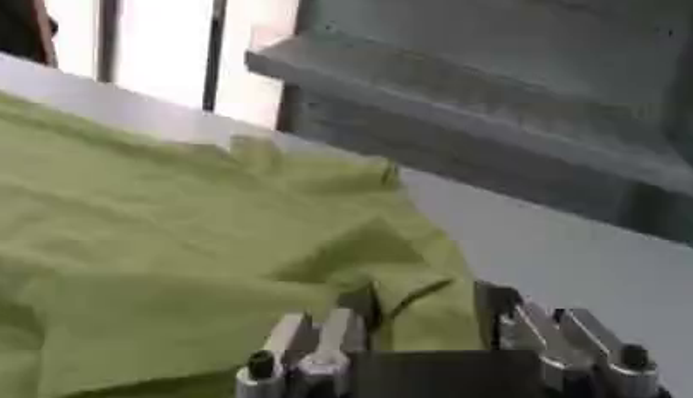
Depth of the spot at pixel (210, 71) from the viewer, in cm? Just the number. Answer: 102.4
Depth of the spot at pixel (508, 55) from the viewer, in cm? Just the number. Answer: 131.5
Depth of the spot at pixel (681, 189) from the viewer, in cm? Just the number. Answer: 96.3
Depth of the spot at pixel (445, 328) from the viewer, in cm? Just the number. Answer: 32.1
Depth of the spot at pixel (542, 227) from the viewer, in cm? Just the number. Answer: 47.5
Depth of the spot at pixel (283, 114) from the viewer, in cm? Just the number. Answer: 149.7
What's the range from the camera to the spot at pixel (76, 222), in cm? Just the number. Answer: 35.5
